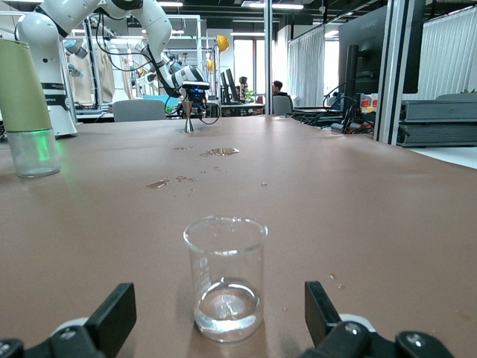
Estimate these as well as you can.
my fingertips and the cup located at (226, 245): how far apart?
109 mm
